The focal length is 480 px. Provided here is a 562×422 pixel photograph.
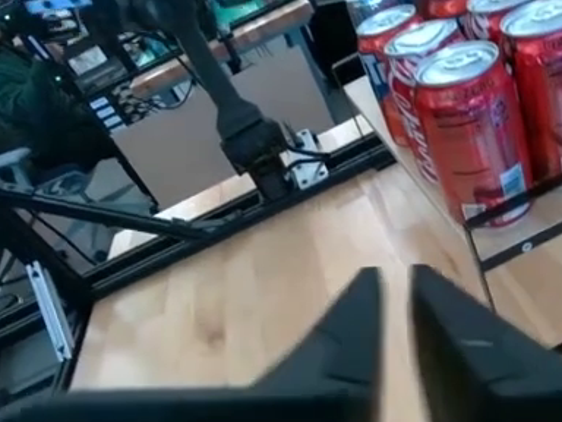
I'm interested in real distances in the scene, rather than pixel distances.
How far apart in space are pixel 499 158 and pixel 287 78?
185.5 cm

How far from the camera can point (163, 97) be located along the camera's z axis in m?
2.07

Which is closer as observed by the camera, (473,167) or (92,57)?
(473,167)

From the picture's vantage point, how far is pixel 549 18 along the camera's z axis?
27.5cm

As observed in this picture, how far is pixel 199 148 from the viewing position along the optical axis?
2166 millimetres

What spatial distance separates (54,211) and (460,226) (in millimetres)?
595

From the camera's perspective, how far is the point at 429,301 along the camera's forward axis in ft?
0.28

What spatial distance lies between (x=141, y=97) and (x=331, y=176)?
1540 mm

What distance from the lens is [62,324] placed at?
743mm

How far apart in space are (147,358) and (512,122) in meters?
0.54

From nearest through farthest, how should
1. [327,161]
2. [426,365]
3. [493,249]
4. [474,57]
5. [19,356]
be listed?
1. [426,365]
2. [474,57]
3. [493,249]
4. [327,161]
5. [19,356]

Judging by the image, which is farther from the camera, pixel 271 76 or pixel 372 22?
pixel 271 76

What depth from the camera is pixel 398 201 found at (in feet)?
2.13

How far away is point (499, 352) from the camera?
0.06m

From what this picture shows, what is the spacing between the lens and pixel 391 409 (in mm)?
425

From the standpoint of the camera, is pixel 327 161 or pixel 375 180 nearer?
pixel 375 180

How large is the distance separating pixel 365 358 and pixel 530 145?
0.30 meters

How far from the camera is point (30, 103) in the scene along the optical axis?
2.44 meters

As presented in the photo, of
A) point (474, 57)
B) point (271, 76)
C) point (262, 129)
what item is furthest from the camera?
point (271, 76)

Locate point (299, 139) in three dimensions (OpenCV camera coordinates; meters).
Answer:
(0.036, -0.129, 0.870)

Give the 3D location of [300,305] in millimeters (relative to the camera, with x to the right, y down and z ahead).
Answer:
(26, 115, 585)

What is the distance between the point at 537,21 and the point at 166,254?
648 mm

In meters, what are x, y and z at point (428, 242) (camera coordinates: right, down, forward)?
(0.180, 0.038, 0.563)
